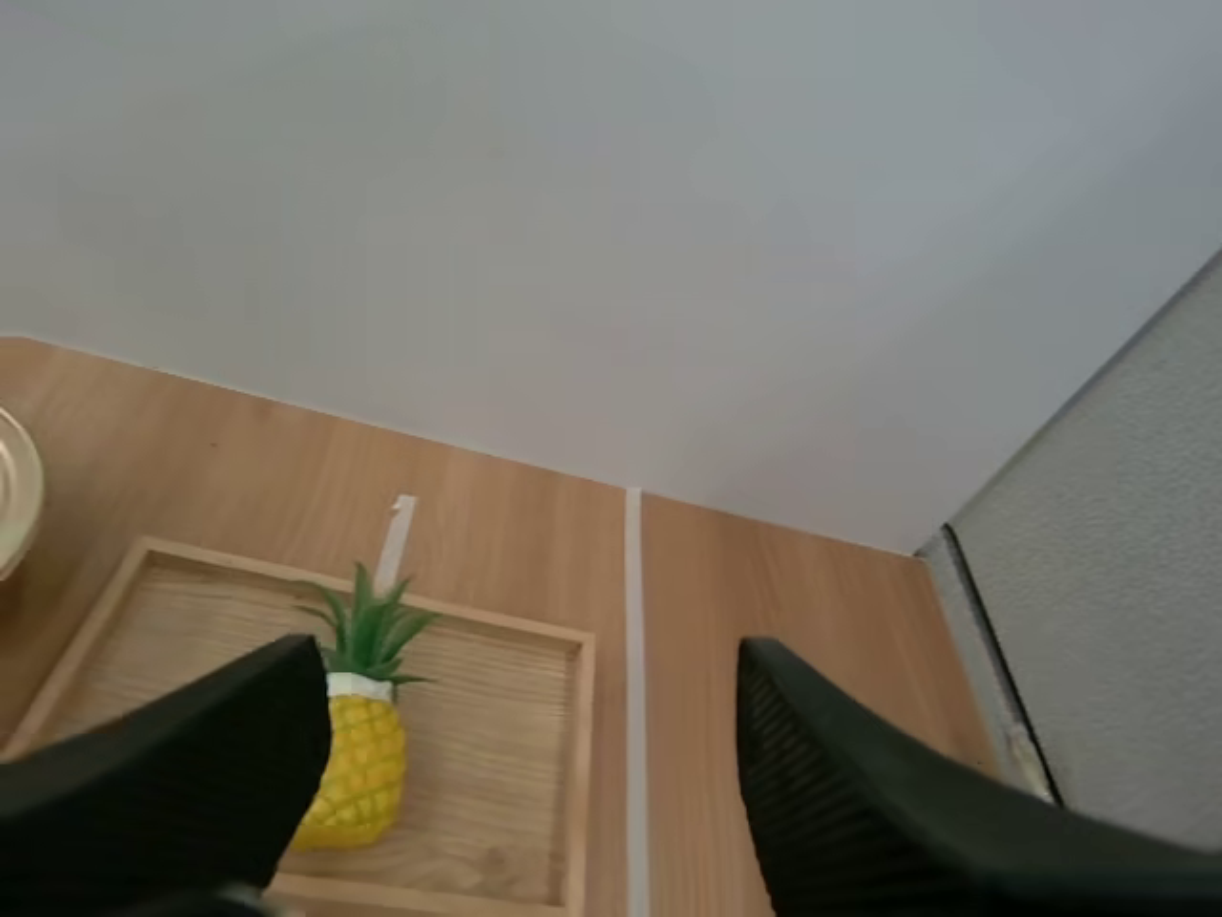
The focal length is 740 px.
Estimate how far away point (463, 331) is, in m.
0.480
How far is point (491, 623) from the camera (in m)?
0.434
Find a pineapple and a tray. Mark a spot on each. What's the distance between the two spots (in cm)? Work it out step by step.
Pineapple: pixel (354, 807), depth ≈ 31.0 cm
Tray: pixel (485, 839), depth ≈ 36.7 cm
Offset across the image ≈ 6.2 cm
Depth offset = 36.7 − 31.0 = 5.7 cm
Total distance = √(offset across the image² + depth offset²) = √(6.2² + 5.7²) = 8.4 cm
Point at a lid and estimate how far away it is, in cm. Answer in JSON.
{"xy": [20, 457], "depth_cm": 34.9}
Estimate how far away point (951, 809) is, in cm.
6.4
